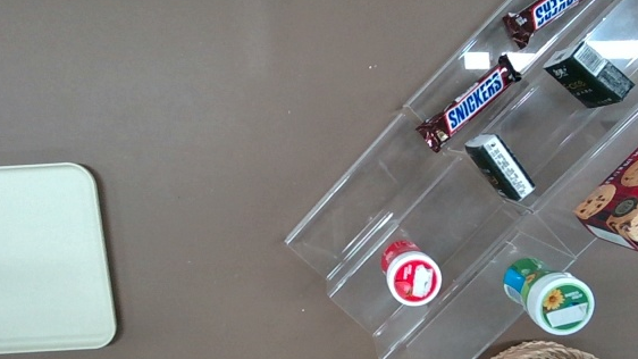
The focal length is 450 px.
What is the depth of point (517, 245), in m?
0.54
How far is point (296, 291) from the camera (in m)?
0.62
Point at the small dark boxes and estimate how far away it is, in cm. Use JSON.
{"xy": [500, 168], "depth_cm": 44.1}
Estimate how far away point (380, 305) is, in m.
0.59
